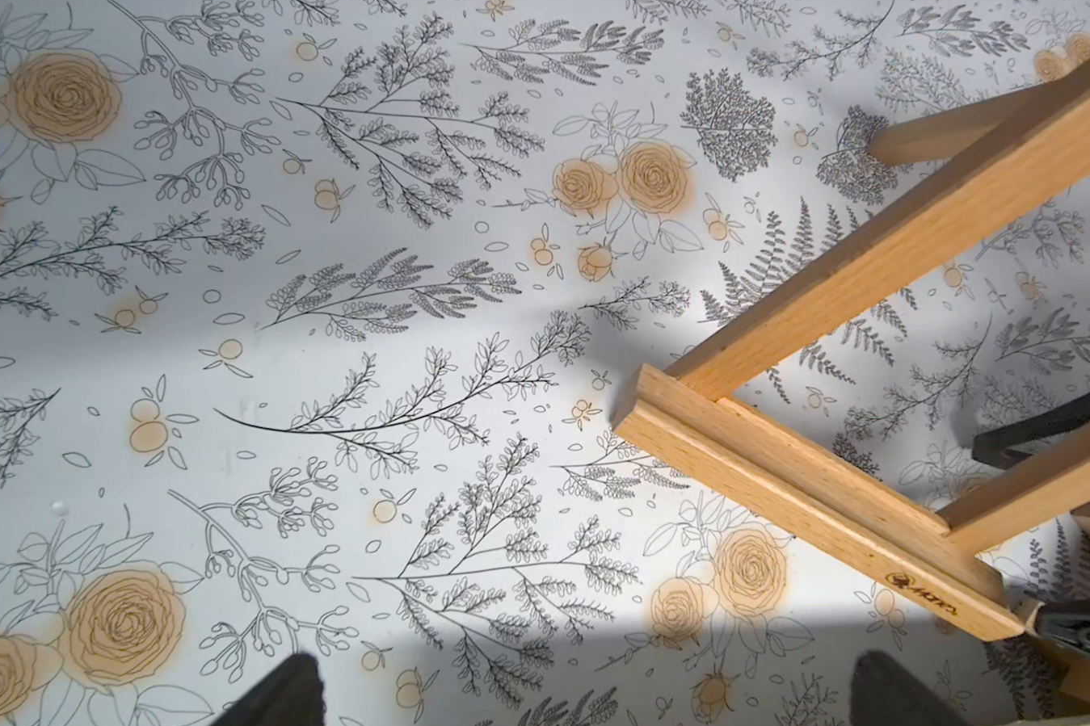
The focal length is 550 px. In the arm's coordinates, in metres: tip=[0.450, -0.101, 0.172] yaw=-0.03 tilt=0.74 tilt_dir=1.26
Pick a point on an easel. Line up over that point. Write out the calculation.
Easel: pixel (846, 488)
Going straight down, the gripper lands at: (496, 573)
Offset right in the picture ~ 0.138 m
Offset up in the picture ~ 0.032 m
Picture right, in the arm's axes = (cos(yaw), sin(yaw)) = (cos(-0.03), sin(-0.03)) = (1.000, -0.030)
Picture up, in the arm's axes = (-sin(yaw), cos(yaw)) = (0.030, 1.000)
Move = offset right * picture right + offset up * picture up = 0.138 * (1.000, -0.030) + 0.032 * (0.030, 1.000) = (0.139, 0.028) m
Goal = tip + move = (0.450, -0.101) + (0.139, 0.028) = (0.589, -0.073) m
Length of the move = sqrt(0.139**2 + 0.028**2) = 0.142 m
Lined up before moving (within 0.02 m)? 0.142 >= 0.02, so no
